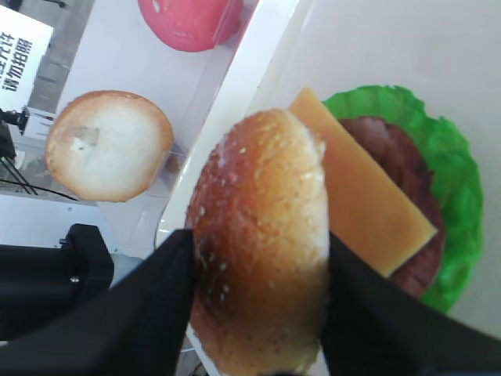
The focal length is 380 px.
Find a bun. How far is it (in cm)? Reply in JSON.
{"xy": [258, 217], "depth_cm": 10.0}
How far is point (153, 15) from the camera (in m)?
0.281
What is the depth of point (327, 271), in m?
0.102
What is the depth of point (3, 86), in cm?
283.7
